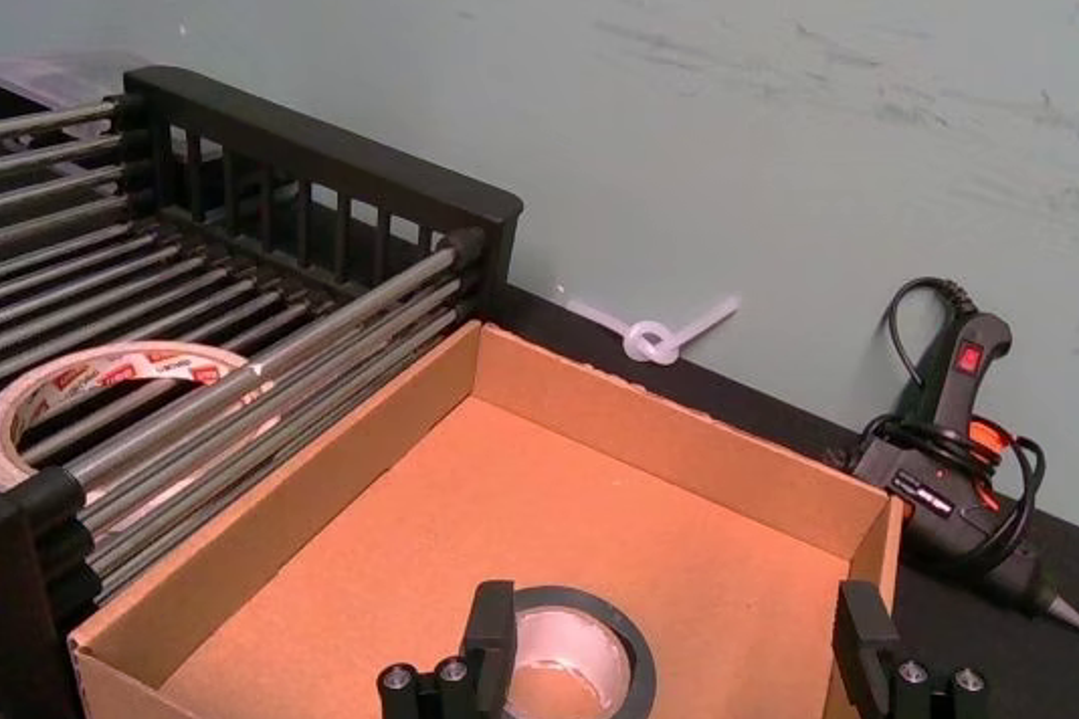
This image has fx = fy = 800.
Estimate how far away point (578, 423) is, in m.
0.36
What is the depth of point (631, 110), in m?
0.40
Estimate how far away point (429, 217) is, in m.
0.35
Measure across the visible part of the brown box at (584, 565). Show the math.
True size: about 25.5 cm
Opposite edges: (97, 614), (897, 534)
Apparent size = sqrt((897 - 97)^2 + (614 - 534)^2) = 804 px
